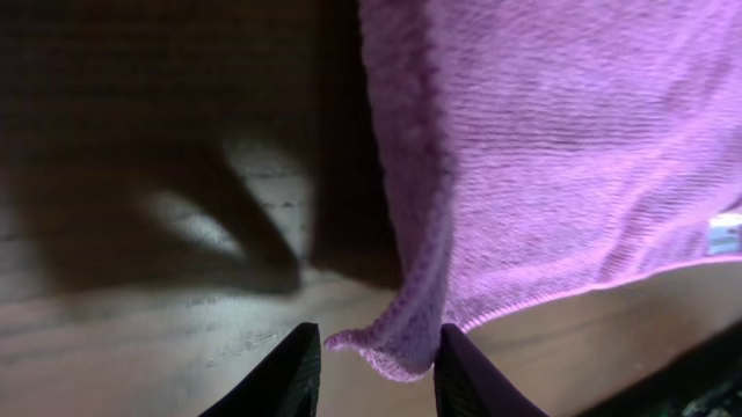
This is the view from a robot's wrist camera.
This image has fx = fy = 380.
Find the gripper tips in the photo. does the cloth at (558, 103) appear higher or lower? Higher.
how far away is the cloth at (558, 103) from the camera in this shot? 10.2 centimeters.
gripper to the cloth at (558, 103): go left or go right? Right.
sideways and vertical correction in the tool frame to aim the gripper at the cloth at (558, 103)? Right 5.1 centimeters / up 5.3 centimeters.
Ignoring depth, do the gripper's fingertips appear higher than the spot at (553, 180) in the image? No.
